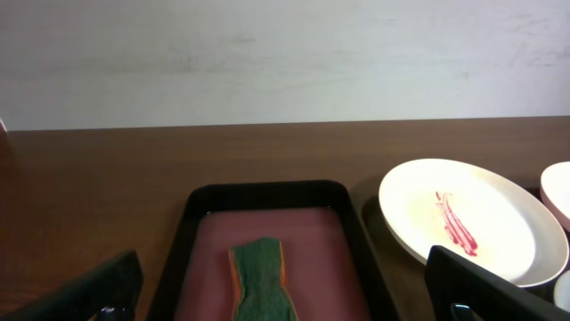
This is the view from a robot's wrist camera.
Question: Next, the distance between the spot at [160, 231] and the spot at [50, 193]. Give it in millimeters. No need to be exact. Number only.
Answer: 207

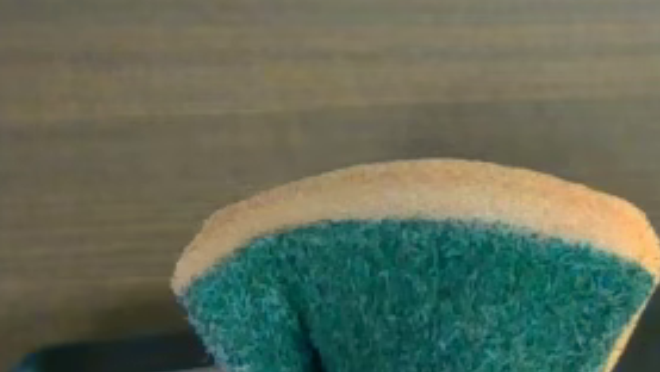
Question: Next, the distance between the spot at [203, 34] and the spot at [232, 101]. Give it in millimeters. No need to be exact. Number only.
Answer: 53

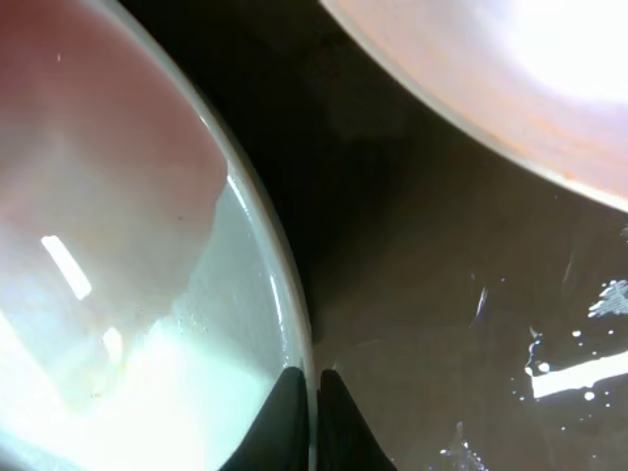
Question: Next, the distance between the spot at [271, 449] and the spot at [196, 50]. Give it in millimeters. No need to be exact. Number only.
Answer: 77

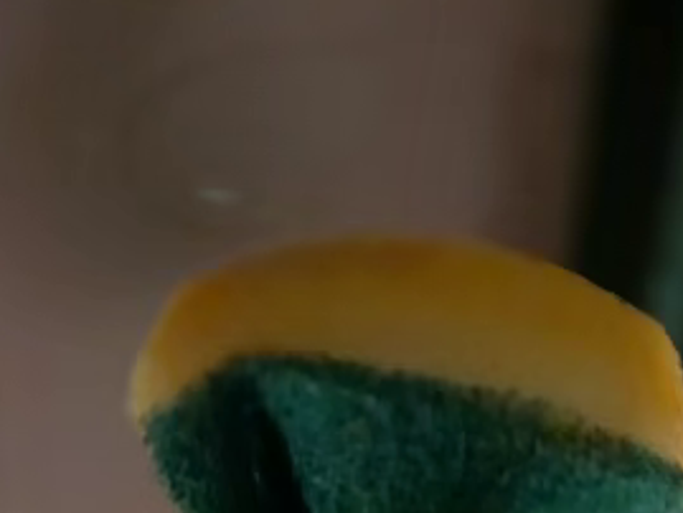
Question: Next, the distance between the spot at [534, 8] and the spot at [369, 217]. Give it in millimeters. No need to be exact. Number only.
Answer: 55

